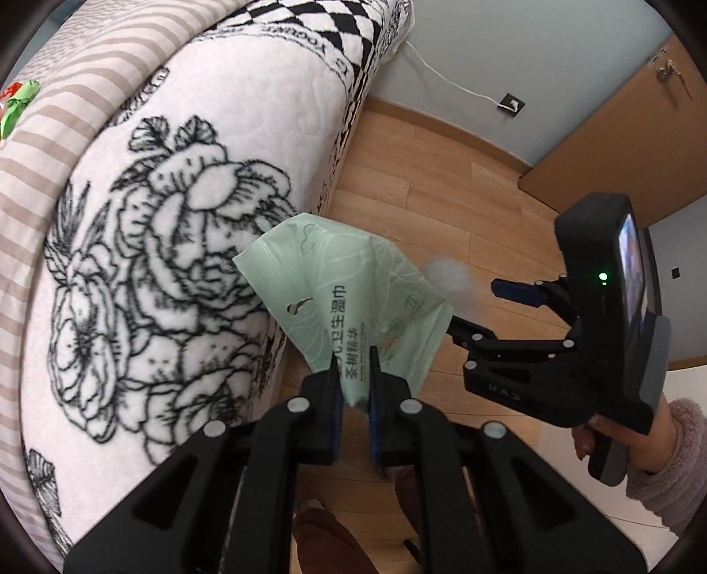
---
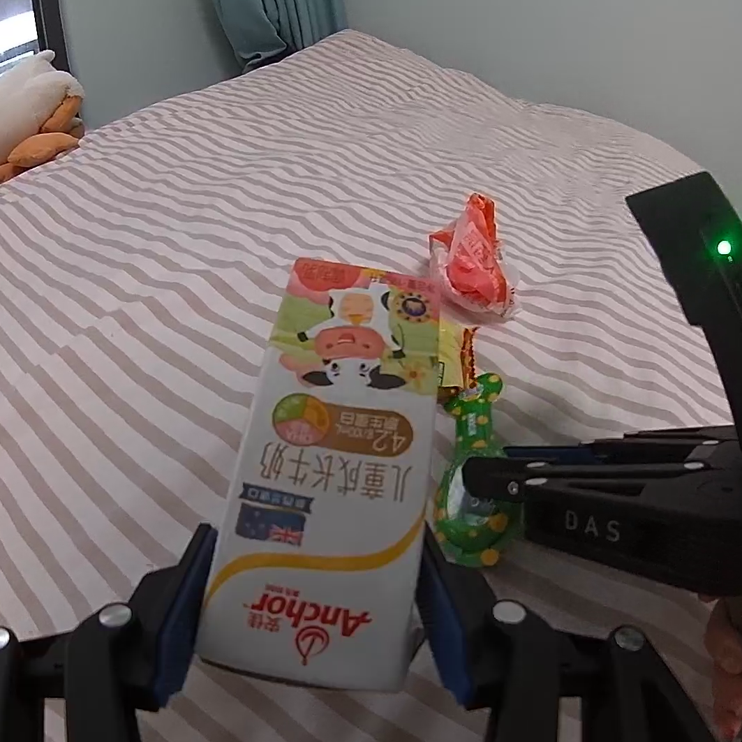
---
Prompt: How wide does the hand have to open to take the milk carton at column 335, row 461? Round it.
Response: 5cm

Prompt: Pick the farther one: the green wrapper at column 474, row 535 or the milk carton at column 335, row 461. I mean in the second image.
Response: the green wrapper

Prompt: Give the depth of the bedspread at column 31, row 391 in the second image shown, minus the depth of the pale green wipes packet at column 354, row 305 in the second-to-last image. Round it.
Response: 13cm

